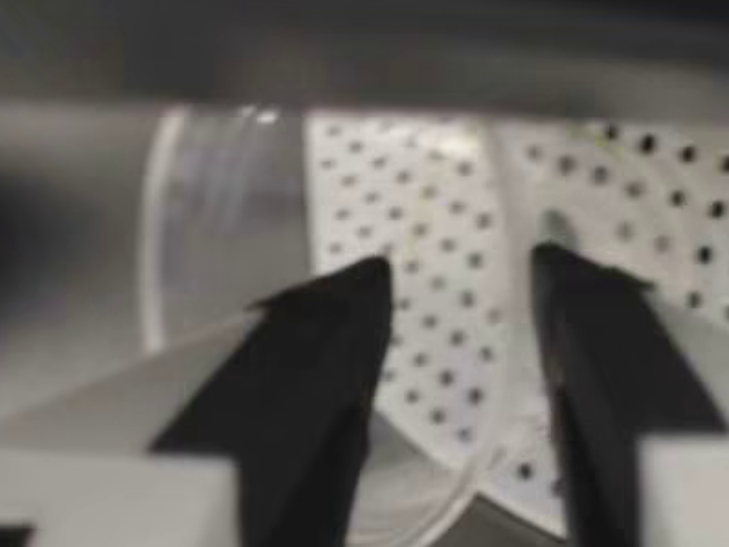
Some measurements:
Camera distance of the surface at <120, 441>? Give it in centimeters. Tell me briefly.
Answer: Measured from the camera, the surface at <120, 441> is 7.1 centimeters away.
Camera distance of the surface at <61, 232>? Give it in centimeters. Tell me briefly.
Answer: Measured from the camera, the surface at <61, 232> is 44.7 centimeters away.
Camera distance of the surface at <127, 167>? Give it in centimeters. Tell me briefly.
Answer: Measured from the camera, the surface at <127, 167> is 41.3 centimeters away.
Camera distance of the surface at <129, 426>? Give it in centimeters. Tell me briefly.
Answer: Measured from the camera, the surface at <129, 426> is 7.4 centimeters away.
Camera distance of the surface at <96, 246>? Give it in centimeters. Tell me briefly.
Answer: Measured from the camera, the surface at <96, 246> is 42.8 centimeters away.
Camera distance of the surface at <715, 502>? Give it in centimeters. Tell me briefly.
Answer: Measured from the camera, the surface at <715, 502> is 6.2 centimeters away.
